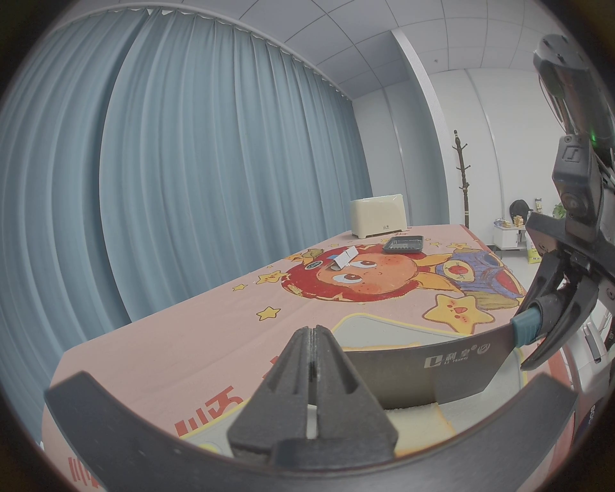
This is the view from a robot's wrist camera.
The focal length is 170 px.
How far away from the viewer does the spot at (372,262) sit? A rough figure will do.
Answer:
around 38 centimeters
distance from camera to the spot at (305,174)? A rough figure will do.
Answer:
around 145 centimeters
Estimate the depth separation of the spot at (417,206) relative to the spot at (202,278). A rough figure will do.
Answer:
around 154 centimeters
Determine the distance from the spot at (405,264) to the spot at (372,262). A rough figure will do.
Answer:
around 8 centimeters
What's the depth of the spot at (433,115) in this frame? A rough figure will do.
Answer:
around 112 centimeters
Which one is more distant from the lens: the spot at (405,264) or the spot at (381,129)?
Answer:
the spot at (381,129)
For the log: distance between the spot at (305,174) and the spot at (433,115)? A rough figure will do.
Answer:
around 145 centimeters
Distance of the spot at (381,129) relative to the spot at (202,278)? A rough figure will do.
Answer:
around 316 centimeters
